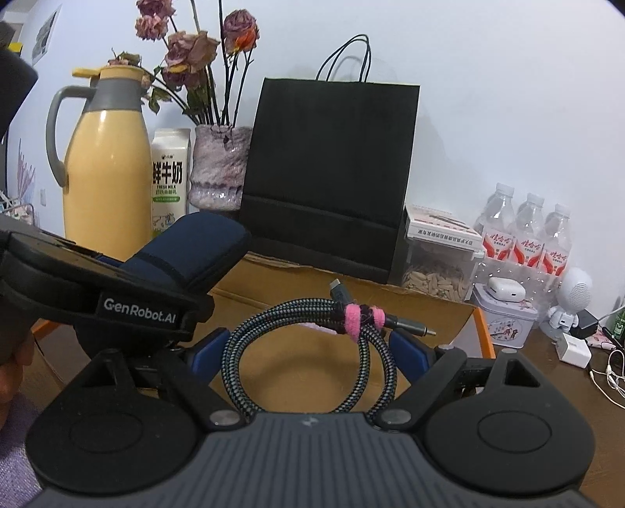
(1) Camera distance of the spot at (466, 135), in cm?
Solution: 40.8 cm
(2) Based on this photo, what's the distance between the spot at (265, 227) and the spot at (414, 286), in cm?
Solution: 24.5 cm
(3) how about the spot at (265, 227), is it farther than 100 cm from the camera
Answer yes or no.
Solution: No
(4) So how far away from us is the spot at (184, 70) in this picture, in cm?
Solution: 32.9 cm
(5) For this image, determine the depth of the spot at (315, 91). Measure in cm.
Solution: 37.6 cm
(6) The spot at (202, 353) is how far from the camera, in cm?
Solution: 10.9 cm
